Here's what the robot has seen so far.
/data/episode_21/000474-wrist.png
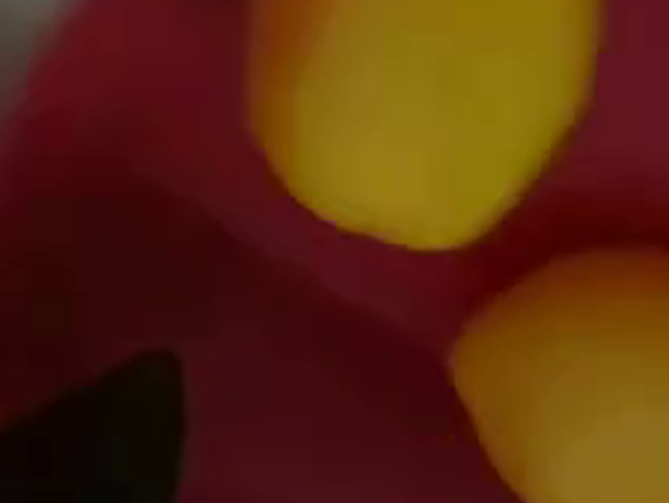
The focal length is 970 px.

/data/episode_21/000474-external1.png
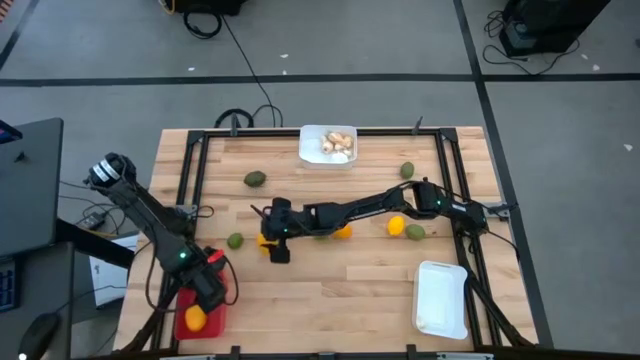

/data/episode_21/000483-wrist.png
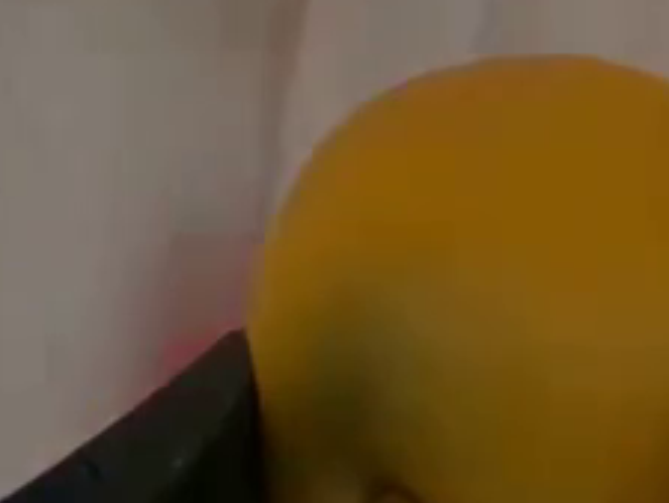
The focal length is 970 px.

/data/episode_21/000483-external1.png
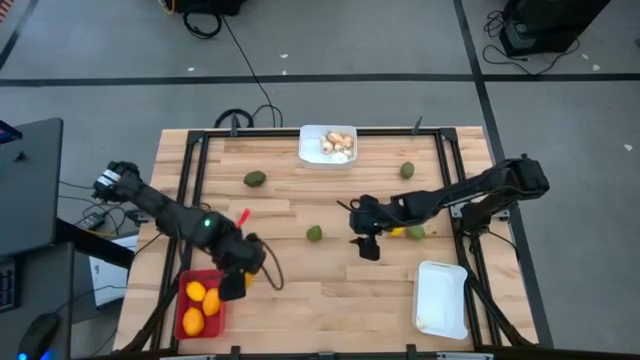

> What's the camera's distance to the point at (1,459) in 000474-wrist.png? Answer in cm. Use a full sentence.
The z-distance from the camera to the point at (1,459) in 000474-wrist.png is 7.7 cm.
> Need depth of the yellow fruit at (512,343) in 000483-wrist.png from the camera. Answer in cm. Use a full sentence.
In camera coordinates, the yellow fruit at (512,343) in 000483-wrist.png has a depth of 8.0 cm.
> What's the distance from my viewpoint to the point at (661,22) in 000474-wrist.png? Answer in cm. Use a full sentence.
The distance from the camera to the point at (661,22) in 000474-wrist.png comes out to 16.1 cm.
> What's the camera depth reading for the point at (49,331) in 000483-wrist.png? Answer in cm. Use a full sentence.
From the look of it, the point at (49,331) in 000483-wrist.png is 26.3 cm from the camera.
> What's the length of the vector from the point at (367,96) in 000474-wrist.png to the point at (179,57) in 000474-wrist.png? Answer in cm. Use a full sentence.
The distance separating the point at (367,96) in 000474-wrist.png and the point at (179,57) in 000474-wrist.png is roughly 5.7 cm.
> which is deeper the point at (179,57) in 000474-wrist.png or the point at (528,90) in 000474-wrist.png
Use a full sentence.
When the point at (179,57) in 000474-wrist.png and the point at (528,90) in 000474-wrist.png are compared by camera distance, the farther is the point at (179,57) in 000474-wrist.png.
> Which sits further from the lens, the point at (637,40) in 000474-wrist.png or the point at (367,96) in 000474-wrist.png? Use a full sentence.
Between the point at (367,96) in 000474-wrist.png and the point at (637,40) in 000474-wrist.png, the more distant from the lens is the point at (637,40) in 000474-wrist.png.
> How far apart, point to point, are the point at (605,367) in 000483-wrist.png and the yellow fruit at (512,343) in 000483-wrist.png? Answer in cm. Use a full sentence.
The real-world distance between the point at (605,367) in 000483-wrist.png and the yellow fruit at (512,343) in 000483-wrist.png is approximately 0.8 cm.
